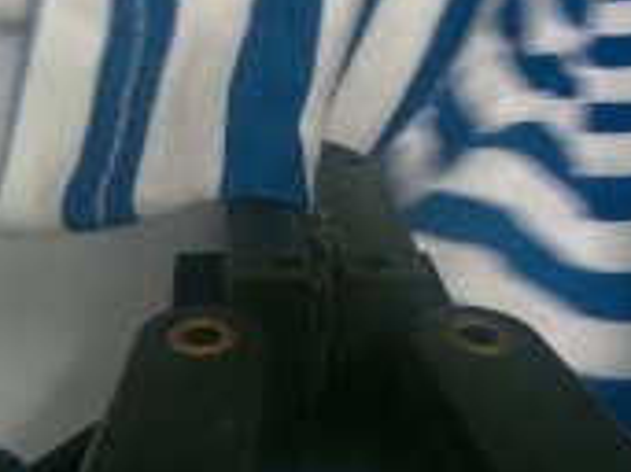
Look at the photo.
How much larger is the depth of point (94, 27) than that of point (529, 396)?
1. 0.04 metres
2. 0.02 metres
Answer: 1
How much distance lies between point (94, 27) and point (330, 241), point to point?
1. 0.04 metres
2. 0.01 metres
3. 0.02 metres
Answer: 1
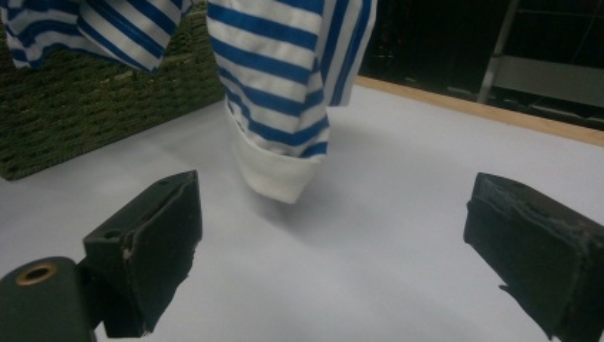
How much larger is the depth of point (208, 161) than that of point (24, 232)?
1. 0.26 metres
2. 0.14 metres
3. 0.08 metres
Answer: 3
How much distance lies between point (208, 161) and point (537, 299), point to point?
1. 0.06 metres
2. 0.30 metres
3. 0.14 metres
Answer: 2
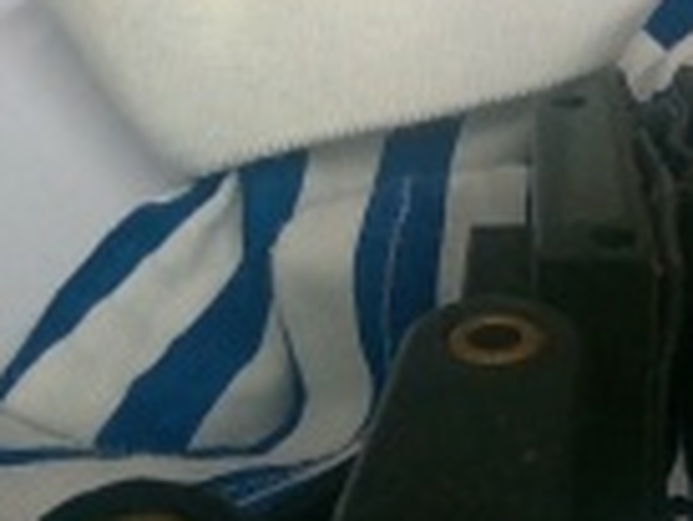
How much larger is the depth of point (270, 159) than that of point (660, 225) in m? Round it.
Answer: 0.05 metres.
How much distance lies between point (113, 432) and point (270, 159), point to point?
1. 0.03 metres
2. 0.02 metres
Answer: 1
